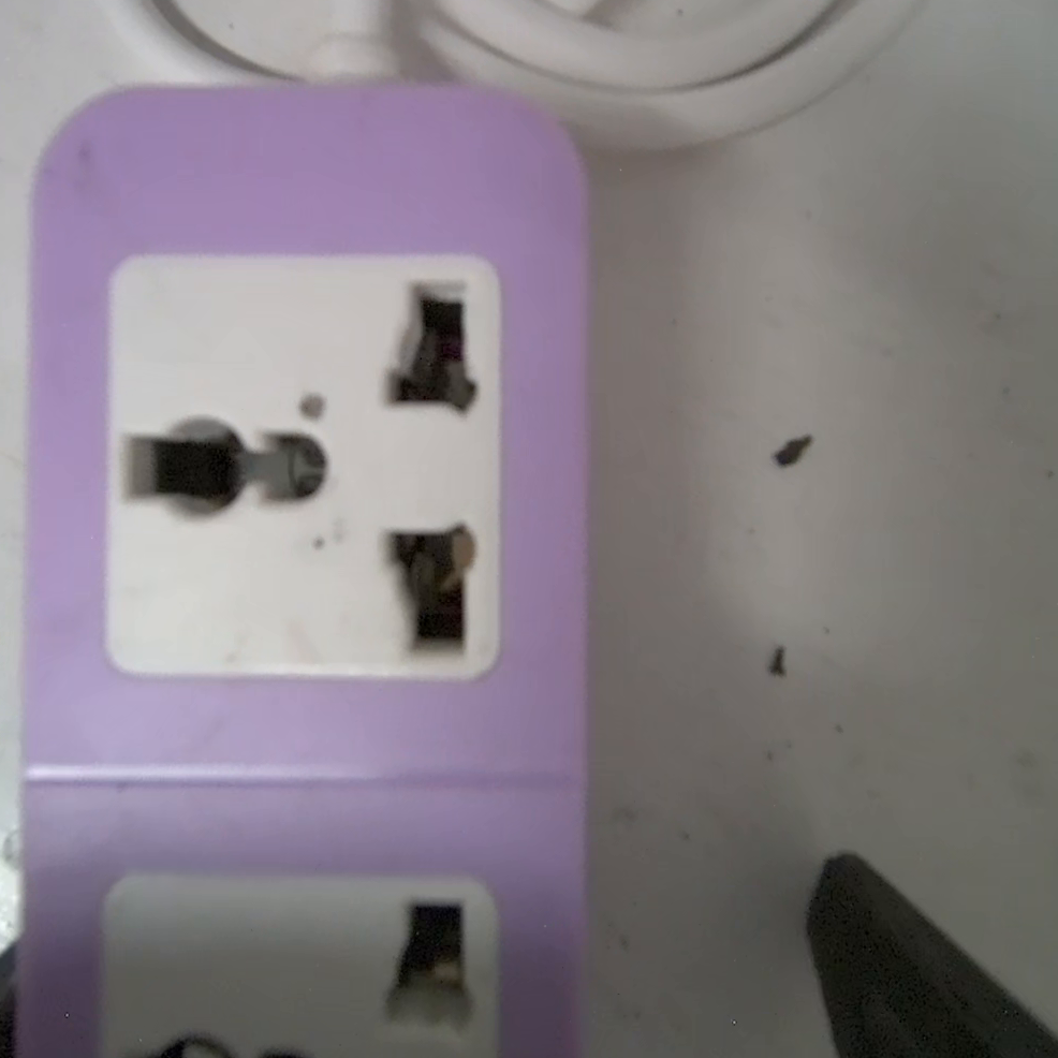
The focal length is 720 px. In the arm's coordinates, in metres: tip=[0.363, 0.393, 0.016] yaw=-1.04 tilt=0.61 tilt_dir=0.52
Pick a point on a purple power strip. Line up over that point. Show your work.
Purple power strip: pixel (181, 774)
Where the gripper would land: (484, 883)
Offset right in the picture ≈ -0.026 m
Offset up in the picture ≈ 0.022 m
Picture right, in the arm's axes = (cos(yaw), sin(yaw)) = (cos(-1.04), sin(-1.04)) = (0.506, -0.862)
Picture up, in the arm's axes = (-sin(yaw), cos(yaw)) = (0.862, 0.506)
Move = offset right × picture right + offset up × picture up = -0.026 × (0.506, -0.862) + 0.022 × (0.862, 0.506) = (0.006, 0.034) m
New position = tip + move = (0.363, 0.393) + (0.006, 0.034) = (0.369, 0.427) m
Distance to move = √(0.006² + 0.034²) = 0.035 m
Lined up to begin with (within 0.02 m)? 0.035 ≥ 0.02, so no
